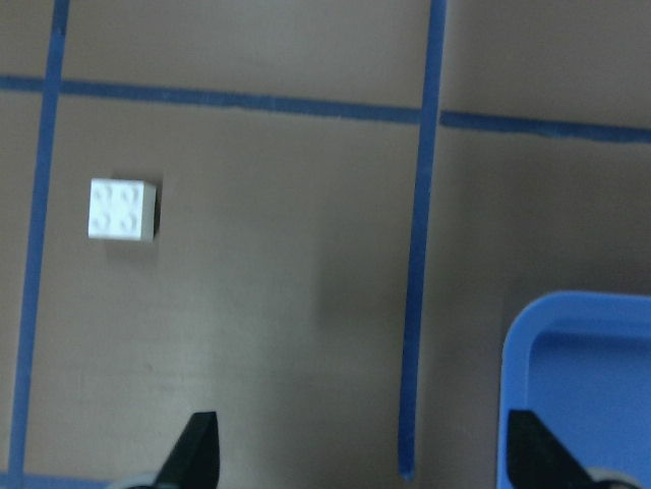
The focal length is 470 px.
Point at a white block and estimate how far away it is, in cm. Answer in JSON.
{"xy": [120, 214], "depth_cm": 29.2}
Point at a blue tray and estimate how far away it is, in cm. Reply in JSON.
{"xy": [577, 348], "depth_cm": 28.1}
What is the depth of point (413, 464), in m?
0.28
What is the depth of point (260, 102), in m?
0.30
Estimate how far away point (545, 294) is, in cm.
27.5
